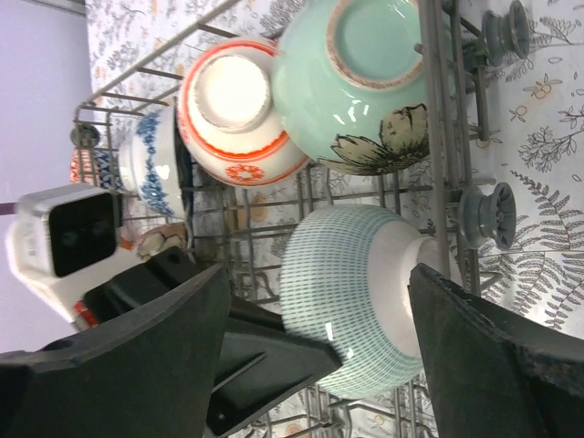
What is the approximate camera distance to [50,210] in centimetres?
20.3

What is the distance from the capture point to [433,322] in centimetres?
11.4

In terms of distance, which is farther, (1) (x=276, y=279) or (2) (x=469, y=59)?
(1) (x=276, y=279)

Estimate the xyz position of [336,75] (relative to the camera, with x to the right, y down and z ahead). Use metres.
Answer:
(0.022, -0.071, 0.194)

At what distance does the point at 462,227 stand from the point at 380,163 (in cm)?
7.7

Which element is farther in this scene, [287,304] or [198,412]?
[287,304]

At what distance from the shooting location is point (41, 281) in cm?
21.2

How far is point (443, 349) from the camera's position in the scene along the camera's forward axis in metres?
0.105

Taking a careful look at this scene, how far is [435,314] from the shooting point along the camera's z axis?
0.113 m

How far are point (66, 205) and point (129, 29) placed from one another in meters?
0.452

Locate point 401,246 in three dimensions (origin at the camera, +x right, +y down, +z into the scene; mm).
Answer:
(55, 14, 193)

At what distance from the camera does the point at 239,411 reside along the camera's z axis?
0.205 meters

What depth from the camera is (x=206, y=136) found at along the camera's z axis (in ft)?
0.888

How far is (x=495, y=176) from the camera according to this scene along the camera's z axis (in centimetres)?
23.6

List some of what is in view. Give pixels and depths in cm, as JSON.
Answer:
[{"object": "blue-and-white bowl", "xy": [149, 164], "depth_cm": 35.9}, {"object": "flower", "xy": [393, 144], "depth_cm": 21.4}, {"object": "red-and-white bowl", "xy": [235, 109], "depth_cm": 25.5}]

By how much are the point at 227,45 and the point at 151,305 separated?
0.220 m

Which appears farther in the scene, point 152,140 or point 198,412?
point 152,140
